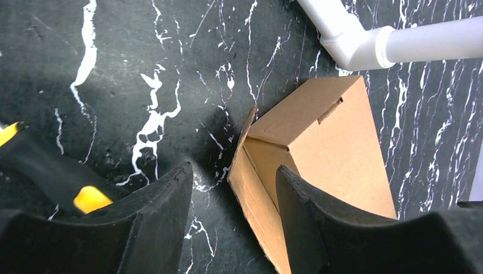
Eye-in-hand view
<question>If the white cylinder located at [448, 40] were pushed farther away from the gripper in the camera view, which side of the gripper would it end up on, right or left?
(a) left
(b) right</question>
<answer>(b)</answer>
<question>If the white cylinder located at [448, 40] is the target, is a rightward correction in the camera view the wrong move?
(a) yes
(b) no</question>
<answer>(b)</answer>
